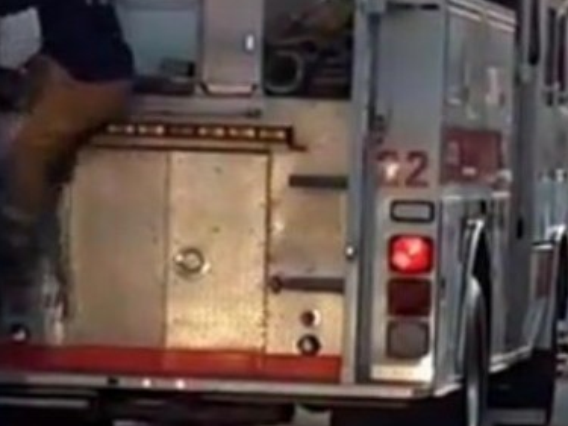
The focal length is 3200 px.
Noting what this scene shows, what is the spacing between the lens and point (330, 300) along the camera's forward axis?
45.4ft

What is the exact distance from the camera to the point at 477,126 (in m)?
15.1

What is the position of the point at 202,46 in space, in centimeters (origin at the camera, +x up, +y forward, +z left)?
(74, 1413, 36)

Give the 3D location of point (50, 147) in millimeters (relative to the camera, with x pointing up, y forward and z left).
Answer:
(280, 13771, 1004)

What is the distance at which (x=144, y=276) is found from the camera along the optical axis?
13.9 meters

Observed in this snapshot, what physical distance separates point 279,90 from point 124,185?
0.80 meters

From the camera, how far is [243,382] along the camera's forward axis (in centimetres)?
1389

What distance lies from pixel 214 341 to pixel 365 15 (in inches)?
61.4

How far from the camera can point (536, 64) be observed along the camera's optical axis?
17314 millimetres

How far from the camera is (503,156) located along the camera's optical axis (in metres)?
16.2

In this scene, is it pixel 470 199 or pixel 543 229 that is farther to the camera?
pixel 543 229

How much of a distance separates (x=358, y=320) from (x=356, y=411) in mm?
907

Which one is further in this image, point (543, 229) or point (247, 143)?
point (543, 229)

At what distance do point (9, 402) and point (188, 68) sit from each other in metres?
1.68

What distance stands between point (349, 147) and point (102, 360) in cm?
142

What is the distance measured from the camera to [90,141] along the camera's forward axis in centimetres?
1386

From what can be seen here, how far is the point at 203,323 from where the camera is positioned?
547 inches

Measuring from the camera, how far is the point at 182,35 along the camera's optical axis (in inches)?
564

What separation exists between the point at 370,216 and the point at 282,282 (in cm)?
48

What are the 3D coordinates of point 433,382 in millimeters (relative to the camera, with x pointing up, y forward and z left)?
(-744, 14018, -658)

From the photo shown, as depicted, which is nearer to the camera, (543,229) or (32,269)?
(32,269)
